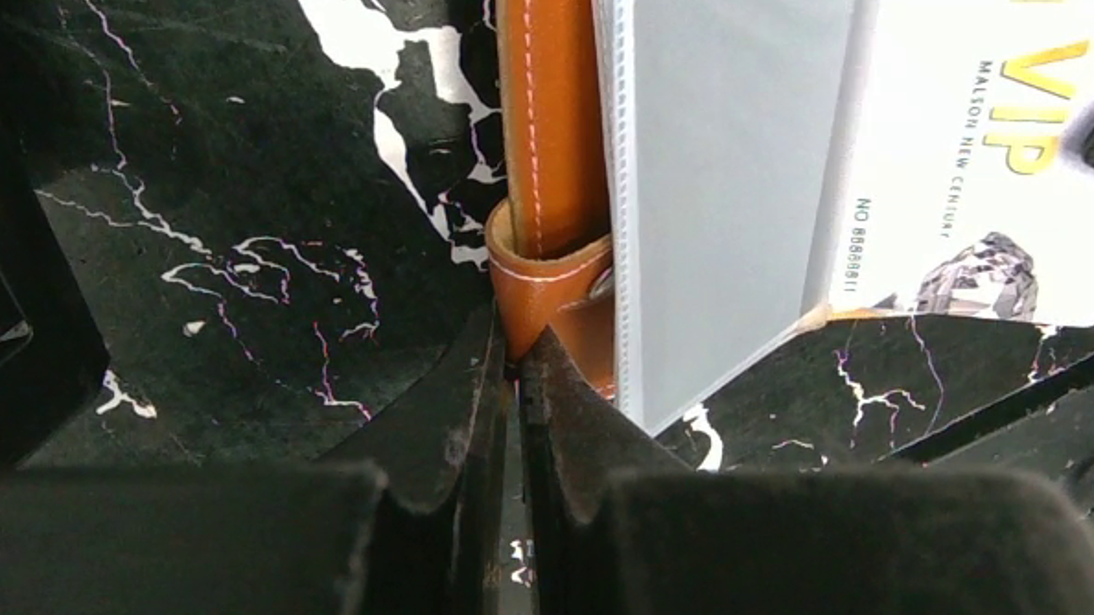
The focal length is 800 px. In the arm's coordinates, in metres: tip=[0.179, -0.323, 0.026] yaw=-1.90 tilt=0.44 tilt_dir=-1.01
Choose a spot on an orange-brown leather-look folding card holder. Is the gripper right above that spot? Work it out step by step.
Orange-brown leather-look folding card holder: pixel (551, 220)
Where the gripper would land: (496, 297)
Offset right in the image ≈ 0.002 m
Offset up in the image ≈ 0.030 m
Image right, in the arm's axes = (cos(yaw), sin(yaw)) = (cos(-1.90), sin(-1.90)) = (-0.323, -0.946)
Image up, in the arm's axes = (-sin(yaw), cos(yaw)) = (0.946, -0.323)
Move = offset right × image right + offset up × image up = 0.002 × (-0.323, -0.946) + 0.030 × (0.946, -0.323) = (0.028, -0.012) m
Goal = tip + move = (0.179, -0.323) + (0.028, -0.012) = (0.207, -0.335) m
Distance to move = √(0.028² + (-0.012)²) = 0.030 m
Lined up (within 0.02 m)? 0.030 ≥ 0.02, so no
